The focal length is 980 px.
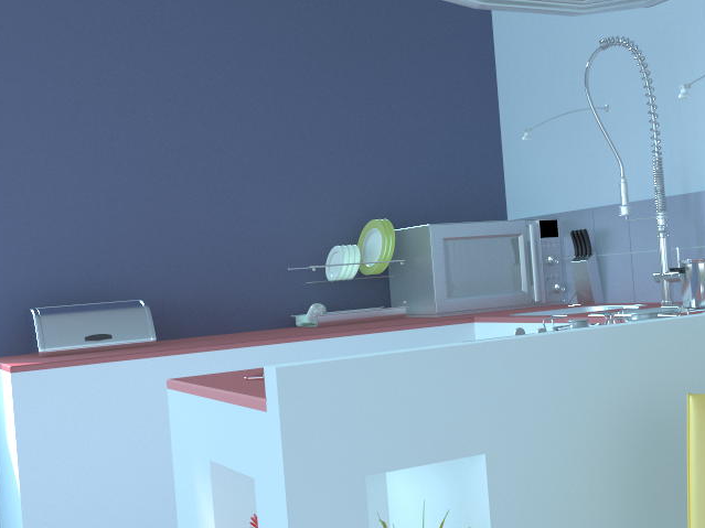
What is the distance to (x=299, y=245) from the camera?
3.82 m

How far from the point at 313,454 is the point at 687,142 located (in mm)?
2306

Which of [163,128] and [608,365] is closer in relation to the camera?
[608,365]

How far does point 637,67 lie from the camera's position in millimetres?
3476

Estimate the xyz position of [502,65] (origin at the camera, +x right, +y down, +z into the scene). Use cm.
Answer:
(65, -86, 422)

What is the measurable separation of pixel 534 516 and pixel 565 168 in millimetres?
2478

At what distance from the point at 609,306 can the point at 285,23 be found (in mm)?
1651

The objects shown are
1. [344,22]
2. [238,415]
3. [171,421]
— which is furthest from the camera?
[344,22]

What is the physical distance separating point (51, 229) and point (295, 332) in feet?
2.97

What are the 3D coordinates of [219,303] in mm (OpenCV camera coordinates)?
(-495, 148, 3673)

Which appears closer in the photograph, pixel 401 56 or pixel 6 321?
pixel 6 321

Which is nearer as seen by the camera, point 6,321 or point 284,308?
point 6,321

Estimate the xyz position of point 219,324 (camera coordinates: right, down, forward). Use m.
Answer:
(-0.49, 0.23, 3.67)

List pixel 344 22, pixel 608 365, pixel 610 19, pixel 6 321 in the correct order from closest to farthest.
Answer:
pixel 608 365 < pixel 6 321 < pixel 610 19 < pixel 344 22

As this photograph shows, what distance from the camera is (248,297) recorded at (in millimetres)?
3724

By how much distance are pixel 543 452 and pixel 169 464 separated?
1626mm

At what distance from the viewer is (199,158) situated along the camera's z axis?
3666mm

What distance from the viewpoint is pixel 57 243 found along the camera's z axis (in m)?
3.44

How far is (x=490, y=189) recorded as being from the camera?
166 inches

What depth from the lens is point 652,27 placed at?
339 cm

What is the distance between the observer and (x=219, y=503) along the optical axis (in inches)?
68.2

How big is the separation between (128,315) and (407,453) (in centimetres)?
193

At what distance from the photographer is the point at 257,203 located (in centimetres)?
376
